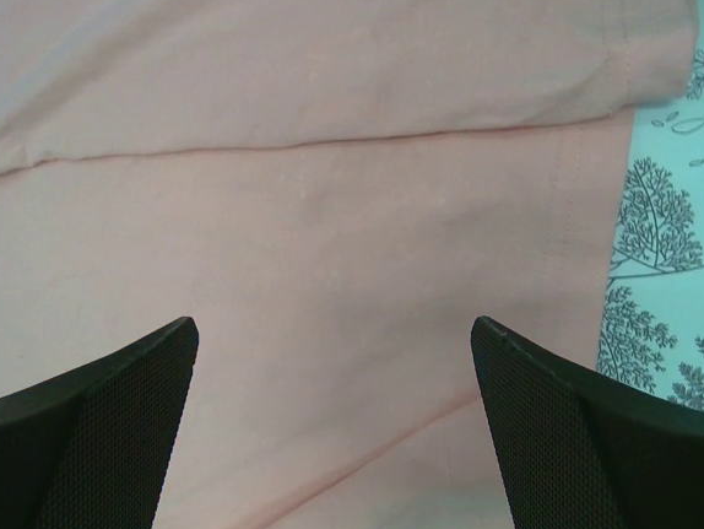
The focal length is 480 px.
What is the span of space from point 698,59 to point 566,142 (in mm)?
51

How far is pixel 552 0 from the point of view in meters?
0.186

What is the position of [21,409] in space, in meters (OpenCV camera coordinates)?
(-0.054, 0.024, 0.076)

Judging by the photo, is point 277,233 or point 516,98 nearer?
point 516,98

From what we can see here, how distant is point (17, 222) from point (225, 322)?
151mm

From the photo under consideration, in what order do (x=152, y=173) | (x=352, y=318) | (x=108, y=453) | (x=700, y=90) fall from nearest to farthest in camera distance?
(x=108, y=453)
(x=700, y=90)
(x=352, y=318)
(x=152, y=173)

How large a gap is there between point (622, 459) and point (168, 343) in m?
0.101

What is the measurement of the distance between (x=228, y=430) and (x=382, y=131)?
0.572ft

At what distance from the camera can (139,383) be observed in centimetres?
10.4

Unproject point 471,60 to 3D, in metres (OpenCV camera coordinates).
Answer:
(0.049, -0.083, 0.197)

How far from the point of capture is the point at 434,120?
20.4cm

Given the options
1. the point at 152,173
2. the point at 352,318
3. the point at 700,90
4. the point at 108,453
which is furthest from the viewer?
the point at 152,173

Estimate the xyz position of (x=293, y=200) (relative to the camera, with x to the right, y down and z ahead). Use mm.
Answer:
(-28, -30, 229)

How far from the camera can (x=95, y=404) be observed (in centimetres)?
8.6

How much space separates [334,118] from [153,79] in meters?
0.101

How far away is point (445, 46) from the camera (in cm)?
19.9

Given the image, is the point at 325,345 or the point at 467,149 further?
the point at 325,345

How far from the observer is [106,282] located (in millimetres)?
269

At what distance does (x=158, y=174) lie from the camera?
0.818 ft

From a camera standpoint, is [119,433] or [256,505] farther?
[256,505]

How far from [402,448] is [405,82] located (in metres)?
0.167

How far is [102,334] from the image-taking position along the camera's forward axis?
10.83 inches

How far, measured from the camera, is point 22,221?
28.2 cm
